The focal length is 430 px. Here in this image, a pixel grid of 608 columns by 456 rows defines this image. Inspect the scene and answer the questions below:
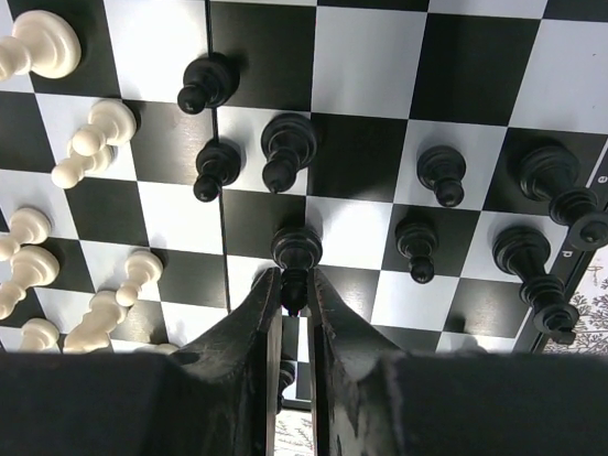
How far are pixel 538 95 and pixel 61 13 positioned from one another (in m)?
0.149

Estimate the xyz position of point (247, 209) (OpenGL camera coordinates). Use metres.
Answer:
(-0.022, 0.007, -0.165)

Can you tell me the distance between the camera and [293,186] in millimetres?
157

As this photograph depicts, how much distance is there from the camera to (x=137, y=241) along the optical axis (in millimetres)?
180

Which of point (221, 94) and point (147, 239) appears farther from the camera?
point (147, 239)

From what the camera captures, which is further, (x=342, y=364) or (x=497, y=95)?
(x=497, y=95)

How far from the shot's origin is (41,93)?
5.75 inches

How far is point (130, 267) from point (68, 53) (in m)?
0.085

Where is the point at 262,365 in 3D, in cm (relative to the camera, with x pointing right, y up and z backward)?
(-1.0, -3.2, -10.2)

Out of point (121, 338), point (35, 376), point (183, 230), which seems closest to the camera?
point (35, 376)

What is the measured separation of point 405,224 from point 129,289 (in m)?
0.110

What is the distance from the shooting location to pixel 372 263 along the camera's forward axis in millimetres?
174

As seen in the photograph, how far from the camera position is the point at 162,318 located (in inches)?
8.08

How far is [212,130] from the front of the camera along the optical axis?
14.8 cm

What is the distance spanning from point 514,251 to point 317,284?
74 millimetres

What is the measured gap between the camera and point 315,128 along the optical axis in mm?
143

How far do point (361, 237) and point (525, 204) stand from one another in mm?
59

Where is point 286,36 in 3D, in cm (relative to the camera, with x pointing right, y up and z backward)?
(-0.5, 5.8, -12.9)

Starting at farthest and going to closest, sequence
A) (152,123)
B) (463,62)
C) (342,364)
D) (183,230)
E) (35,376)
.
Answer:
(183,230), (152,123), (463,62), (342,364), (35,376)

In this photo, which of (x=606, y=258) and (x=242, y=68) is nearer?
(x=242, y=68)

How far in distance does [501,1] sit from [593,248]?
0.072 m

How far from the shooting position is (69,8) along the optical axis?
13.0 cm

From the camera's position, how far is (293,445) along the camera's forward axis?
28.8 centimetres
